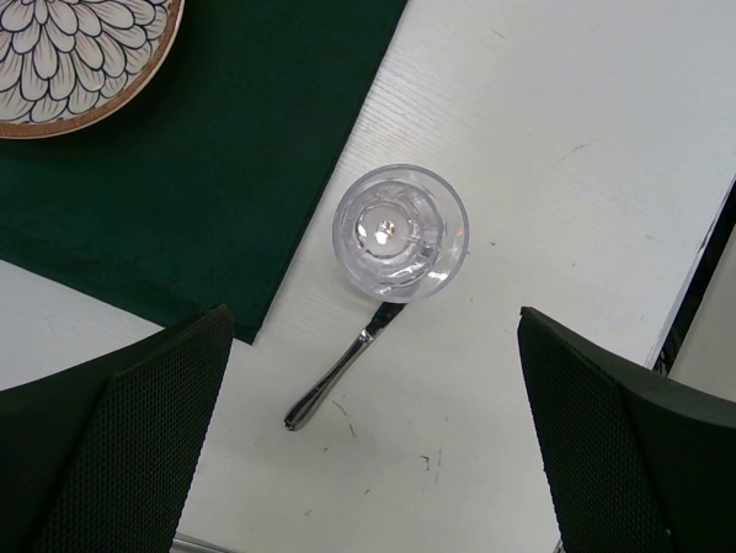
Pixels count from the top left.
<question>The plate at (89, 28) - right of the hand or not? True or false?</question>
<answer>False</answer>
<question>What's the approach distance from the fingertips to the plate at (89, 28)?</question>
<answer>9.6 inches</answer>
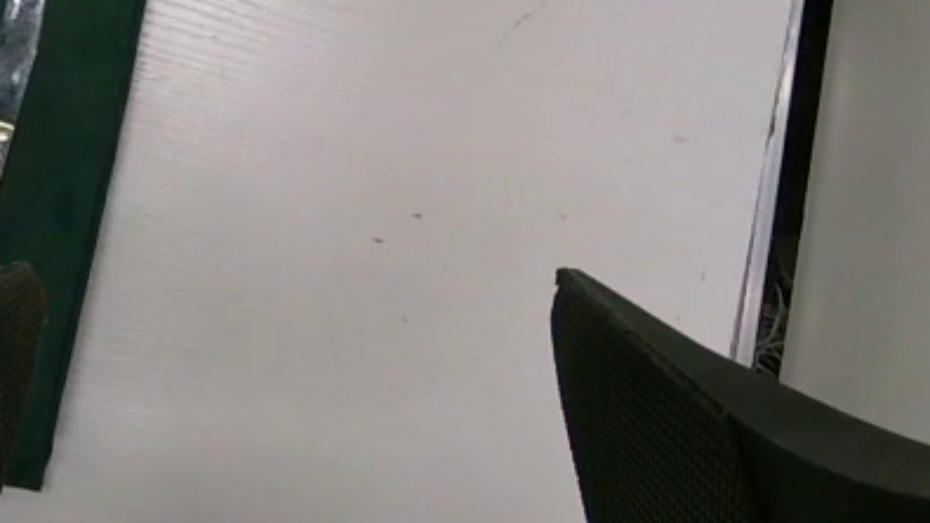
<question>The shiny steel serrated knife at (15, 55) - right of the hand or not? True or false?</question>
<answer>False</answer>
<question>What's the approach distance from the fingertips to the shiny steel serrated knife at (15, 55)?</question>
<answer>8.2 inches</answer>
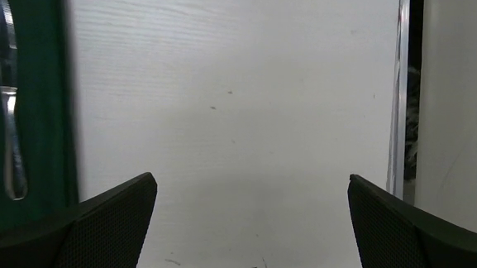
<question>The shiny steel serrated knife at (15, 182) - right of the hand or not? True or false?</question>
<answer>False</answer>
<question>What's the approach distance from the fingertips to the shiny steel serrated knife at (15, 182)?</question>
<answer>2.8 inches</answer>
